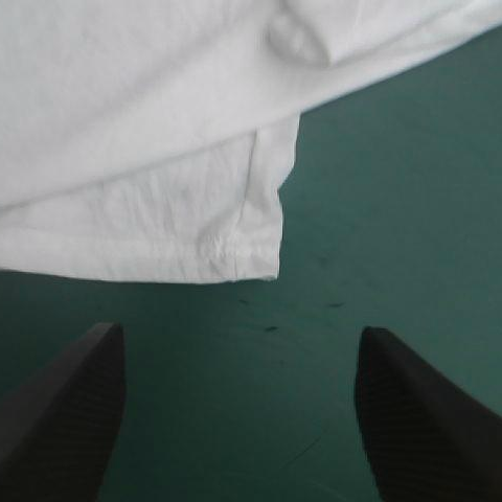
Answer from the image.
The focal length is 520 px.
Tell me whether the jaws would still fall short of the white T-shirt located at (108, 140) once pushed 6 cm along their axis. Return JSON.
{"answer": true}
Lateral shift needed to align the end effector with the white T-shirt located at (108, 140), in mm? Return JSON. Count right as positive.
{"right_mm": -58}
